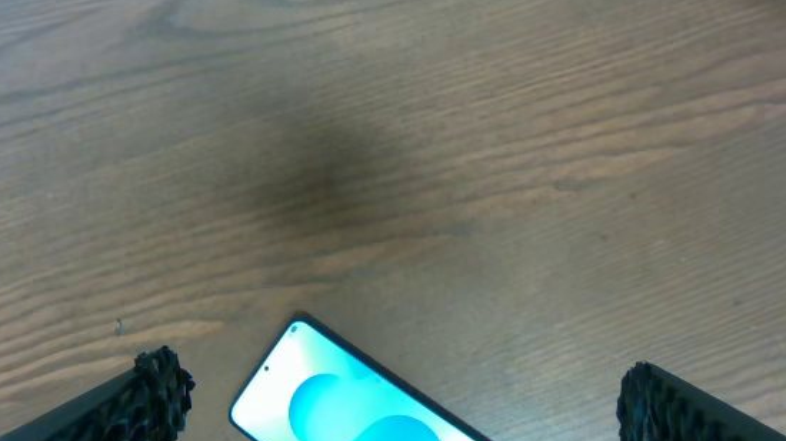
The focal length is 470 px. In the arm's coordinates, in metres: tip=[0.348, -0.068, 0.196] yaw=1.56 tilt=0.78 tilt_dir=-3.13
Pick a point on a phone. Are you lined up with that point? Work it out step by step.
Phone: pixel (372, 418)
Going straight down, the gripper lands at: (406, 386)
Gap right in the image ≈ -0.021 m
Gap up in the image ≈ -0.018 m
Image right, in the arm's axes = (cos(yaw), sin(yaw)) = (cos(1.56), sin(1.56)) = (0.011, 1.000)
Image up, in the arm's axes = (-sin(yaw), cos(yaw)) = (-1.000, 0.011)
Move = gap right · image right + gap up · image up = -0.021 · (0.011, 1.000) + (-0.018) · (-1.000, 0.011) = (0.018, -0.021) m
Goal = tip + move = (0.348, -0.068) + (0.018, -0.021) = (0.366, -0.089) m
Length of the move = √(0.018² + (-0.021)²) = 0.028 m
Lined up (within 0.02 m)? 0.028 ≥ 0.02, so no
